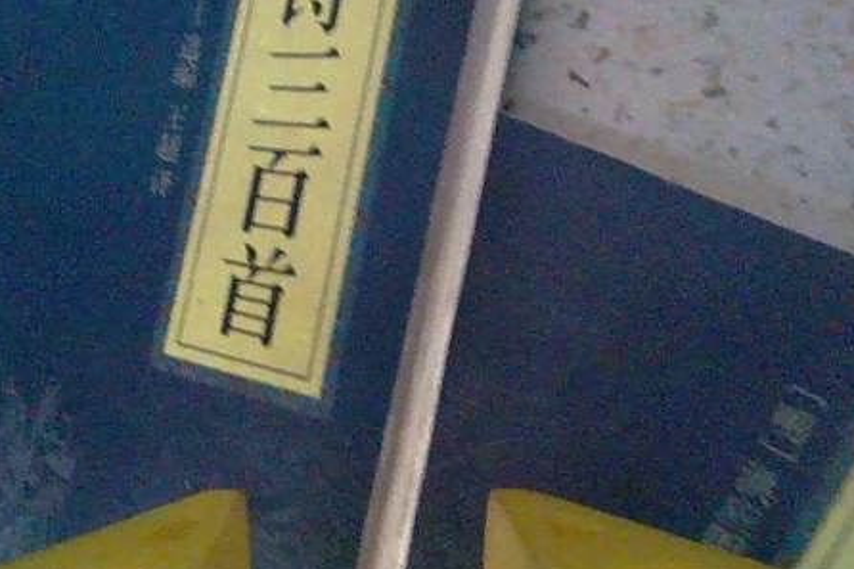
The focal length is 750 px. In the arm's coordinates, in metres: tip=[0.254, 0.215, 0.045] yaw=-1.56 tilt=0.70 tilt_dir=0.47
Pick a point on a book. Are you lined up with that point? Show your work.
Book: at (150, 194)
Spot straight below the gripper: (396, 512)
Gap right in the picture ≈ -0.042 m
Gap up in the picture ≈ 0.049 m
Picture right, in the arm's axes = (cos(yaw), sin(yaw)) = (cos(-1.56), sin(-1.56)) = (0.011, -1.000)
Picture up, in the arm's axes = (-sin(yaw), cos(yaw)) = (1.000, 0.011)
Move = gap right × picture right + gap up × picture up = -0.042 × (0.011, -1.000) + 0.049 × (1.000, 0.011) = (0.049, 0.043) m
Target = tip + move = (0.254, 0.215) + (0.049, 0.043) = (0.303, 0.258) m
Length of the move = √(0.049² + 0.043²) = 0.065 m
Lined up (within 0.02 m)? 0.065 ≥ 0.02, so no
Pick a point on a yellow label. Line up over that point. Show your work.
Yellow label: at (265, 261)
Spot straight below the gripper: (396, 512)
Gap right in the picture ≈ -0.021 m
Gap up in the picture ≈ 0.036 m
Picture right, in the arm's axes = (cos(yaw), sin(yaw)) = (cos(-1.56), sin(-1.56)) = (0.011, -1.000)
Picture up, in the arm's axes = (-sin(yaw), cos(yaw)) = (1.000, 0.011)
Move = gap right × picture right + gap up × picture up = -0.021 × (0.011, -1.000) + 0.036 × (1.000, 0.011) = (0.036, 0.021) m
Target = tip + move = (0.254, 0.215) + (0.036, 0.021) = (0.290, 0.236) m
Length of the move = √(0.036² + 0.021²) = 0.042 m
Lined up before moving (within 0.02 m)? 0.042 ≥ 0.02, so no
